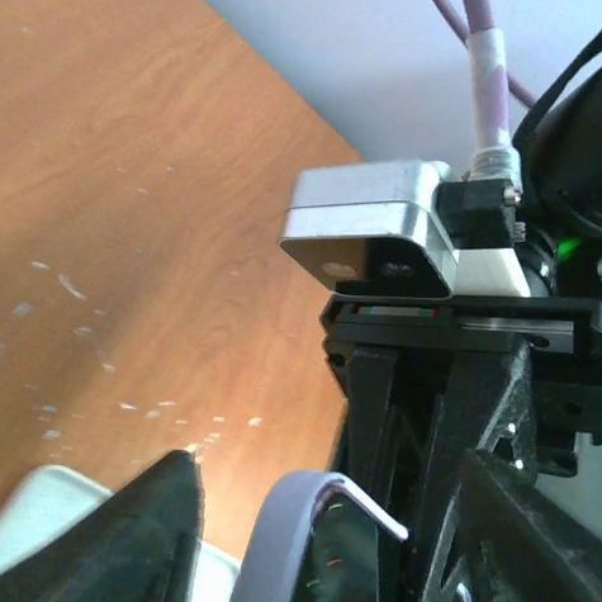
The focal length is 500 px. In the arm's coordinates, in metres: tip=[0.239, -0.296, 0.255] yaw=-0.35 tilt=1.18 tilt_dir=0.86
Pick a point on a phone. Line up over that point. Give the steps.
Phone: at (313, 550)
Spot straight below the gripper: (310, 486)
Error right in the picture ≈ 0.003 m
Error up in the picture ≈ -0.011 m
Picture right, in the arm's axes = (cos(yaw), sin(yaw)) = (cos(-0.35), sin(-0.35)) = (0.939, -0.343)
Picture up, in the arm's axes = (-sin(yaw), cos(yaw)) = (0.343, 0.939)
Move = error right × picture right + error up × picture up = 0.003 × (0.939, -0.343) + (-0.011) × (0.343, 0.939) = (-0.001, -0.011) m
Goal = tip + move = (0.239, -0.296) + (-0.001, -0.011) = (0.238, -0.307) m
Length of the move = √((-0.001)² + (-0.011)²) = 0.011 m
Lined up to begin with (within 0.02 m)? 0.011 < 0.02, so yes
